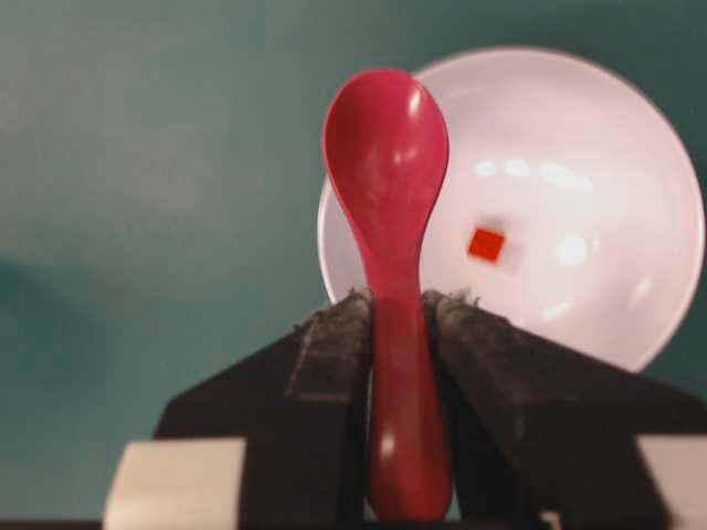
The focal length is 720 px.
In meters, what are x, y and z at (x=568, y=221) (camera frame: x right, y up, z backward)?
(0.101, 0.025, -0.332)

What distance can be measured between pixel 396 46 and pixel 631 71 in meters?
0.116

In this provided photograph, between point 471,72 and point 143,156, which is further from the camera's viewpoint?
point 143,156

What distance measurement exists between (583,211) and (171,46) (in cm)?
24.0

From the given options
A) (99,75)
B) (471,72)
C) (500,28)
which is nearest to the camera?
(471,72)

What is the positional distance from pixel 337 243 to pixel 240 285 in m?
0.087

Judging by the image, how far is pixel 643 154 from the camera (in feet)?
0.963

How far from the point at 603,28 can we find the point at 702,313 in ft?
0.474

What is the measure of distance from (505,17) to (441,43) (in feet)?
0.112

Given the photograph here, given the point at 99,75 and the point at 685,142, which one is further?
the point at 99,75

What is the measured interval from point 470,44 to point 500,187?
0.079m

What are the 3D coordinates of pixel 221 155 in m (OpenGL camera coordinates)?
(-0.069, 0.065, -0.387)

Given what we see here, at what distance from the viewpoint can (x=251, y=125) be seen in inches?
15.17

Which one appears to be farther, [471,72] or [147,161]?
[147,161]

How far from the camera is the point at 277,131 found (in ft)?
1.252

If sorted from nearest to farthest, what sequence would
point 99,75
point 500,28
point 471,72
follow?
point 471,72, point 500,28, point 99,75

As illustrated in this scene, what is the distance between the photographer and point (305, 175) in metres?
0.375

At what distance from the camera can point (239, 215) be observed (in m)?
0.381

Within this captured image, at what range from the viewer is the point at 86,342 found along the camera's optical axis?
0.393 m

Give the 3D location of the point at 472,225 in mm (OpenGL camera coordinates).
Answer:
(59, 24, -342)

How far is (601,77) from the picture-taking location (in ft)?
0.944

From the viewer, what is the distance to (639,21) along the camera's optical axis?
13.66 inches

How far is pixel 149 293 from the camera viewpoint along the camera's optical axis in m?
0.388
